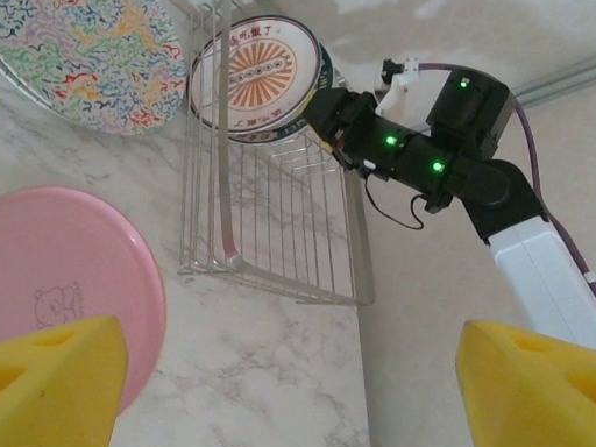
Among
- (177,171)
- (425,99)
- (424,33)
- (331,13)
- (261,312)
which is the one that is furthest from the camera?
(425,99)

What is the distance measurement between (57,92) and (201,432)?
371 millimetres

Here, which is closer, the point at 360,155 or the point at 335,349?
the point at 360,155

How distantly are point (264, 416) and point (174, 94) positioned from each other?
41.2 centimetres

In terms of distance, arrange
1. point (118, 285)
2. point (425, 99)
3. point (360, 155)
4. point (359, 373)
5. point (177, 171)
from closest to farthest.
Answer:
1. point (118, 285)
2. point (360, 155)
3. point (177, 171)
4. point (359, 373)
5. point (425, 99)

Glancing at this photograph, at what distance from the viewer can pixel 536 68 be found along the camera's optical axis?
79.4 centimetres

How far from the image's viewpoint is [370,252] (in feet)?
3.098

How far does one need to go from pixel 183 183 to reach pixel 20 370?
1.603ft

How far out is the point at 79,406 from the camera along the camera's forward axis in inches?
3.06

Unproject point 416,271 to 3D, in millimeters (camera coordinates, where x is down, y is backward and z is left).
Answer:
(91, -878, -224)

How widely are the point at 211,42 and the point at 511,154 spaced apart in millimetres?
575

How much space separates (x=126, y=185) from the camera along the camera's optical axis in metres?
0.481

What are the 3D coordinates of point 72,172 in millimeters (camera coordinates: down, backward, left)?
(-49, -431, 218)

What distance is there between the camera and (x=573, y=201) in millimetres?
759

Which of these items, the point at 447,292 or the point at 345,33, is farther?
the point at 447,292

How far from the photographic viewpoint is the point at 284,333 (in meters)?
0.651

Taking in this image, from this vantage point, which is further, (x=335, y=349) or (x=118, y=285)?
(x=335, y=349)

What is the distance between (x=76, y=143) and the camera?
1.446ft

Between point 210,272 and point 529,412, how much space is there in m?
0.492

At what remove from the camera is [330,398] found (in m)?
0.703

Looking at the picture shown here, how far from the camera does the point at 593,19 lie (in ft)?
2.279

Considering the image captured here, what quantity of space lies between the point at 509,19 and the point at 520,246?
0.455 m

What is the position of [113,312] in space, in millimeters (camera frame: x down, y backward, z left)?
(81, -415, 169)
